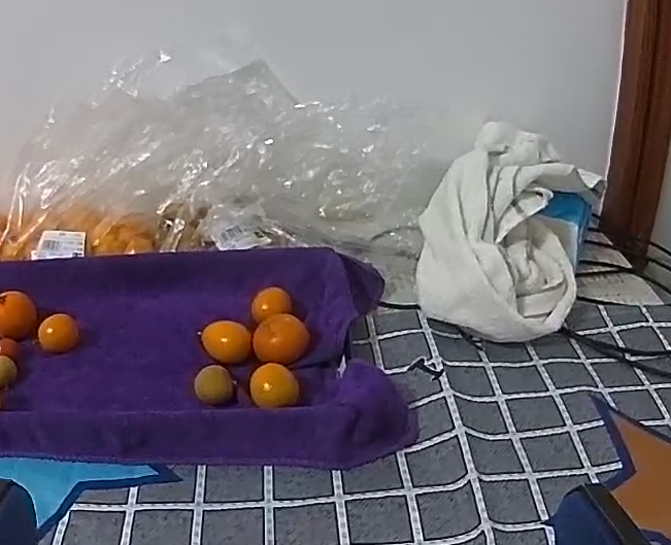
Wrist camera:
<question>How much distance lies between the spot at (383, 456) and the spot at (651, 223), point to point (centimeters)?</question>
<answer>51.5 centimeters</answer>
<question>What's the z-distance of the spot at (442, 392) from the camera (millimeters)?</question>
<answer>441 millimeters</answer>
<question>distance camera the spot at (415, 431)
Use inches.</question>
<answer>16.3 inches</answer>
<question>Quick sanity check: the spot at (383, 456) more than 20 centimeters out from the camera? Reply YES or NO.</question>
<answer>YES</answer>
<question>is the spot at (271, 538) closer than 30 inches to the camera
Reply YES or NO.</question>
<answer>YES</answer>
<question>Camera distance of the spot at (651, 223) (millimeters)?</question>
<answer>718 millimeters</answer>
